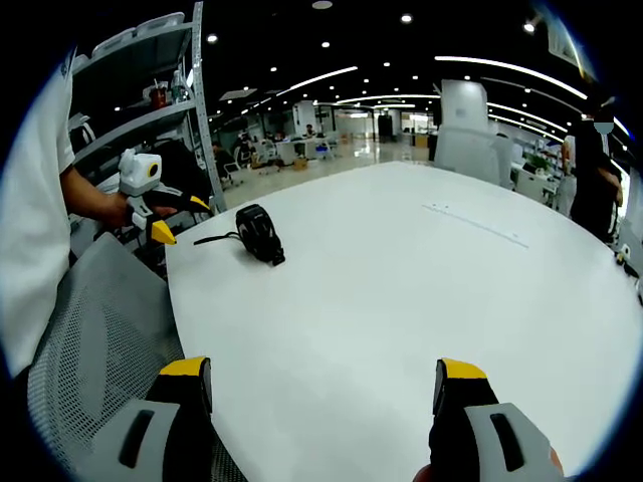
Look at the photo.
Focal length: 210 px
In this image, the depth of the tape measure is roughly 33.9 cm.
